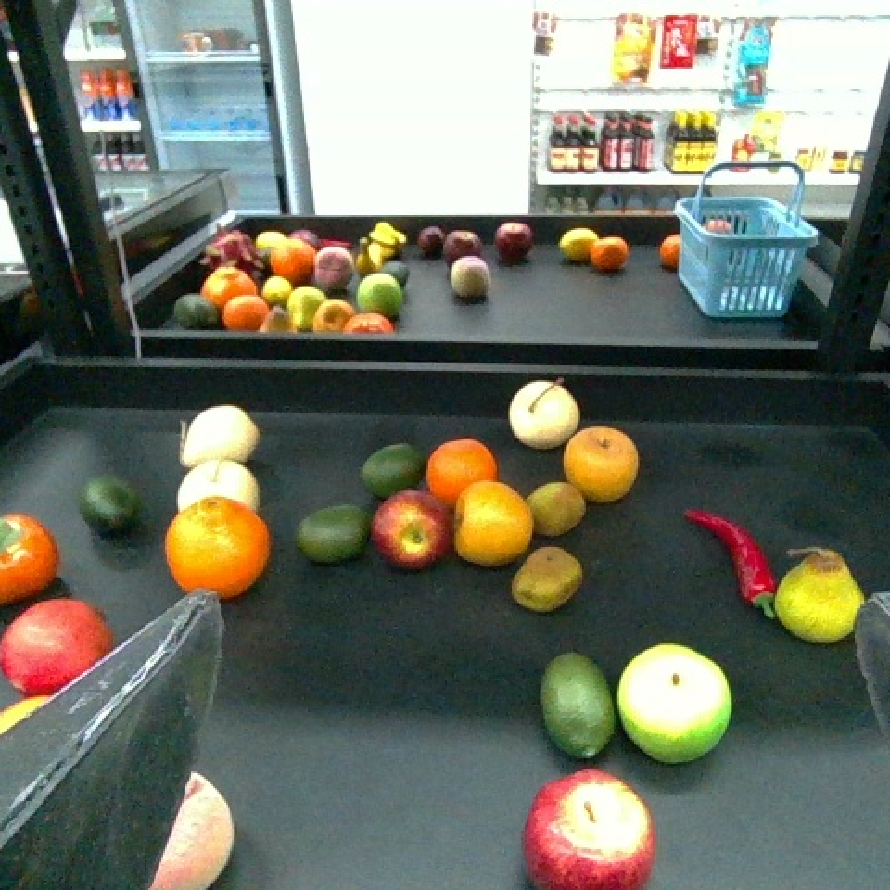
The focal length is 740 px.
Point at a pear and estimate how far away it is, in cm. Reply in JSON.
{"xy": [820, 597], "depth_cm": 64.2}
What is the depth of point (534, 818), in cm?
47.2
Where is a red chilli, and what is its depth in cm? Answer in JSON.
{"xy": [733, 549], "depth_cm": 76.1}
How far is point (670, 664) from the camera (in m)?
0.567
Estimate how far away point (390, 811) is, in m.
0.533
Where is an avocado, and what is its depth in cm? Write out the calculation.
Position in the image: (577, 703)
Endpoints: (543, 711), (612, 701)
Apparent span = sqrt((612 - 543)^2 + (711 - 701)^2) = 70 px
Actual span: about 5.4 cm
Distance = focal length * actual span / apparent span = 740 * 5.4 / 70 = 57.1 cm
